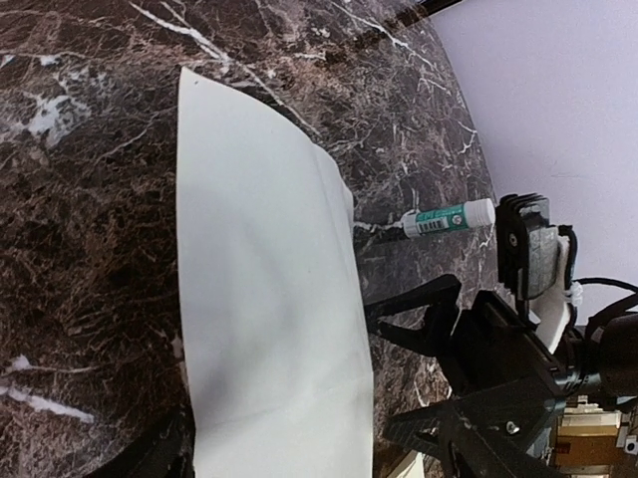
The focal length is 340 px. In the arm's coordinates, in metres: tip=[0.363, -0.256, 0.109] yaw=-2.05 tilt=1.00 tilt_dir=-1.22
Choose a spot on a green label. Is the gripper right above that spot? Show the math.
Green label: pixel (449, 218)
Going straight down, the gripper lands at: (186, 381)
Gap right in the image ~ 0.213 m
Gap up in the image ~ 0.120 m
Image right, in the arm's axes = (cos(yaw), sin(yaw)) = (cos(-2.05), sin(-2.05)) = (-0.461, -0.887)
Image up, in the arm's axes = (-sin(yaw), cos(yaw)) = (0.887, -0.461)
Move = gap right * image right + gap up * image up = 0.213 * (-0.461, -0.887) + 0.120 * (0.887, -0.461) = (0.008, -0.244) m
Goal = tip + move = (0.363, -0.256) + (0.008, -0.244) = (0.371, -0.500) m
Distance to move = sqrt(0.008**2 + (-0.244)**2) = 0.244 m
Lined up (within 0.02 m)? 0.244 >= 0.02, so no
